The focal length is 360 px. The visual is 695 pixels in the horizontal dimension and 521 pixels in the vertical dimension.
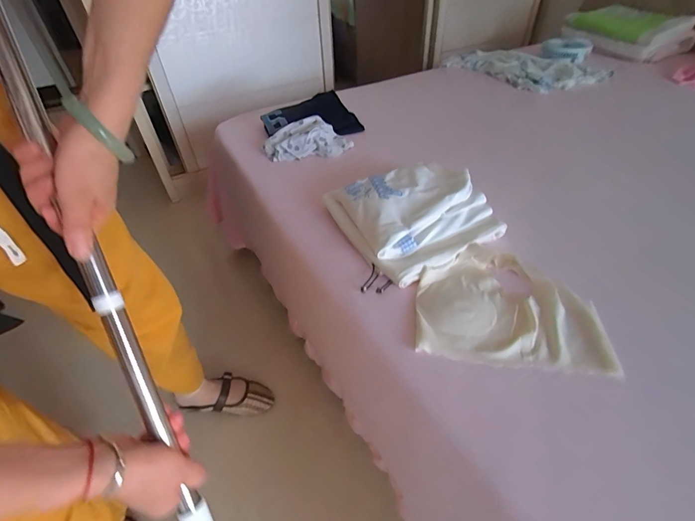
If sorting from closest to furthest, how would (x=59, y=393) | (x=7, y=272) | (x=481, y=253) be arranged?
1. (x=7, y=272)
2. (x=481, y=253)
3. (x=59, y=393)

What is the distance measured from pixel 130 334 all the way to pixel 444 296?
1.372 feet

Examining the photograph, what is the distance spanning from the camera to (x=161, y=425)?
14.29 inches

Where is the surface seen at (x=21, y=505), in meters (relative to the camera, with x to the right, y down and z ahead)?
(-0.230, 0.174, 0.253)

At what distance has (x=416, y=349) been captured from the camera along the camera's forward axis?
0.501m

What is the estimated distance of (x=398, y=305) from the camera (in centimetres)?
56.0

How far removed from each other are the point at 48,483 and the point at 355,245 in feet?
1.632

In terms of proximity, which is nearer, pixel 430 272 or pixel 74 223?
pixel 74 223

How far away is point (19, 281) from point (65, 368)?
636 mm

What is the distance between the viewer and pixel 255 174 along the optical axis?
3.037 ft

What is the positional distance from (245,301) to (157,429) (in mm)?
1309

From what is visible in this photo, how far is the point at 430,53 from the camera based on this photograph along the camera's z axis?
1858 mm

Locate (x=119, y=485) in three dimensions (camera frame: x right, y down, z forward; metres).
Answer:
(-0.194, 0.192, 0.304)

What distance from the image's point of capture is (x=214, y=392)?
0.880m

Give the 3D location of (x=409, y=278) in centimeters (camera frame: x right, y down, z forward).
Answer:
(10.2, 3.0, 58.0)

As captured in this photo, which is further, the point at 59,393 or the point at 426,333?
the point at 59,393

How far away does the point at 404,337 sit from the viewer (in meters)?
0.518

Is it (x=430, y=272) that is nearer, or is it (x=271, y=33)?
(x=430, y=272)

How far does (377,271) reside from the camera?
609 millimetres

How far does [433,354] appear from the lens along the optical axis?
49.5 centimetres

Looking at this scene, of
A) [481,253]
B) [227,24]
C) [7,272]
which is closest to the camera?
[7,272]

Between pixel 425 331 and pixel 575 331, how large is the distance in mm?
226

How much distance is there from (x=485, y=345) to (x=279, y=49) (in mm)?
1425
